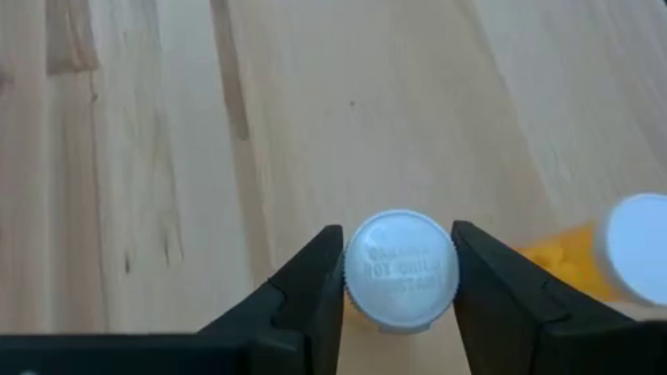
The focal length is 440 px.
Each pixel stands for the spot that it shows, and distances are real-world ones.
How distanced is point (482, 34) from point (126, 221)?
260 millimetres

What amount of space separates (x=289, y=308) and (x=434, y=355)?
101mm

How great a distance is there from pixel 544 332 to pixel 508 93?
0.139 m

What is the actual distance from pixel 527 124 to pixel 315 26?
98 mm

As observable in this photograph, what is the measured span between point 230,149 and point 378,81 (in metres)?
0.176

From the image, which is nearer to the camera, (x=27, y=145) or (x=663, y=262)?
(x=663, y=262)

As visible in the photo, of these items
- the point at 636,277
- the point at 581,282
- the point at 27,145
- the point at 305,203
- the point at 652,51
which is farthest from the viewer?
the point at 27,145

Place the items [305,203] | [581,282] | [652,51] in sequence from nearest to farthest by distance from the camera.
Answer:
[581,282]
[305,203]
[652,51]

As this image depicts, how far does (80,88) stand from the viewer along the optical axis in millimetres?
337

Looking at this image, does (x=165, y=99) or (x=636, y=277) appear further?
(x=165, y=99)

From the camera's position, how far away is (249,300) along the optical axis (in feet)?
0.225

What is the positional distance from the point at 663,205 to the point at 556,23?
0.117 metres

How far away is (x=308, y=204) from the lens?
0.164 m

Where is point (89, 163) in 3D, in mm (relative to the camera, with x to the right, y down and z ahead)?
(-176, -17, 321)

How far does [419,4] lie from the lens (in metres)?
0.190

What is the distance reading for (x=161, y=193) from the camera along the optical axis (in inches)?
12.44

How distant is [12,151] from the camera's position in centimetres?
32.2

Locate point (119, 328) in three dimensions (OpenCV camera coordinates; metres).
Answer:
(-0.138, 0.091, 0.291)

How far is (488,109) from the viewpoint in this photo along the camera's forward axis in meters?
0.177

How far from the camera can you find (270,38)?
0.184 m

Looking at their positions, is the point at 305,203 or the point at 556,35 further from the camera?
the point at 556,35

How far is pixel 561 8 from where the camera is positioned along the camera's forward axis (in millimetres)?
191

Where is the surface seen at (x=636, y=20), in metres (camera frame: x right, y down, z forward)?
(0.138, -0.076, 0.190)
